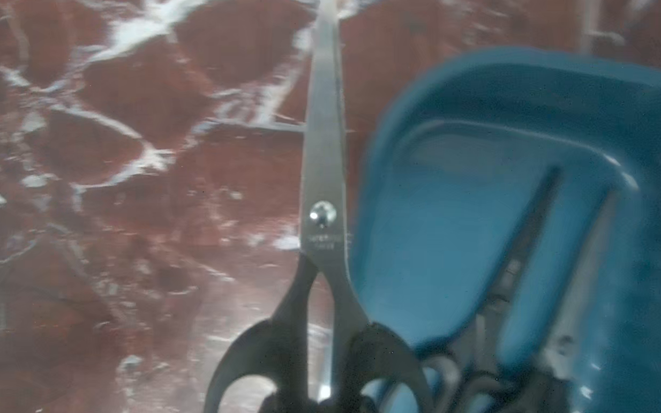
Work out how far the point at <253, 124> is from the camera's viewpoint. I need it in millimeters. Around 201 millimeters.
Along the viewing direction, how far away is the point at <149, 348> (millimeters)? Estimated at 215 millimeters.
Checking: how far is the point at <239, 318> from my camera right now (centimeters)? Somewhere near 21.2 centimeters.
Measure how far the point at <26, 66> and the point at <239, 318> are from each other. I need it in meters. About 0.182 meters.
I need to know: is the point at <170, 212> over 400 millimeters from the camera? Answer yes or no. no
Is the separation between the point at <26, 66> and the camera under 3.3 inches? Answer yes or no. no
